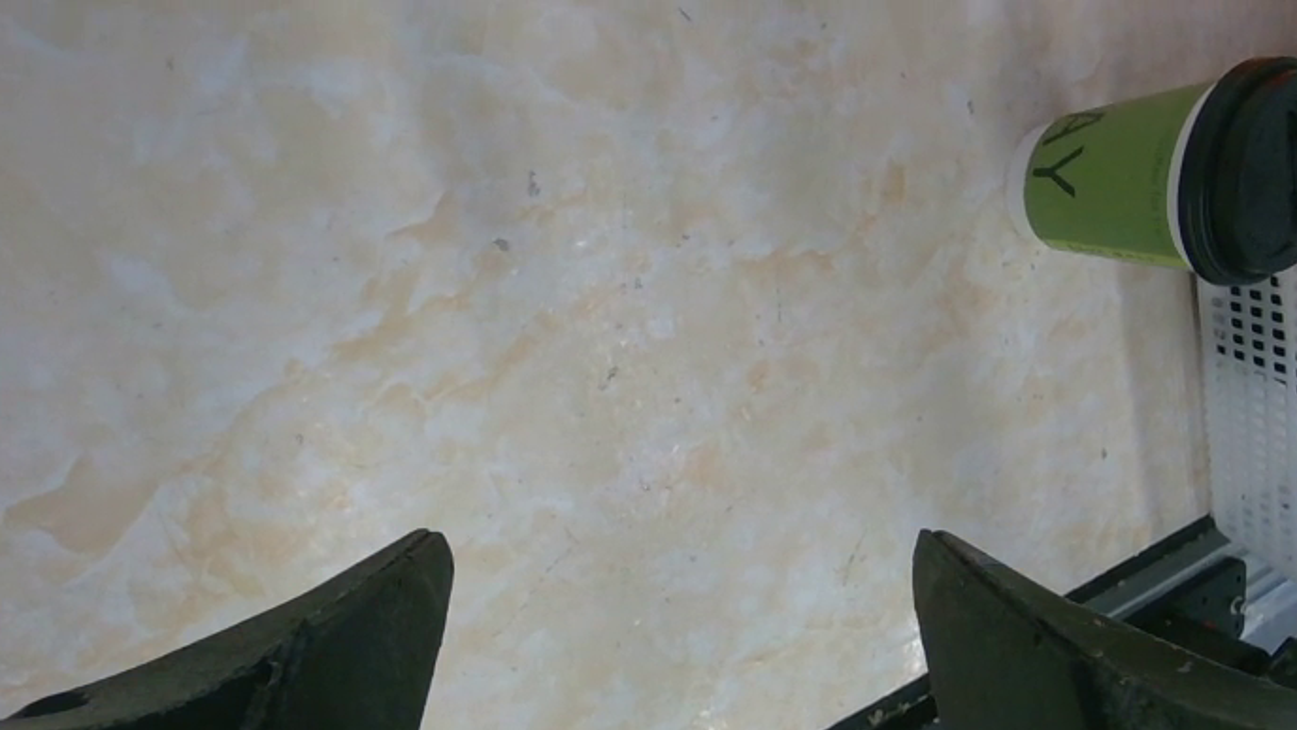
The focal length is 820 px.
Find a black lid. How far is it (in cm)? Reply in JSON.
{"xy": [1273, 146], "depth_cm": 31.8}
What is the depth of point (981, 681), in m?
0.115
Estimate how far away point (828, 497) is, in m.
0.411
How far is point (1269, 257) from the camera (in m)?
0.335
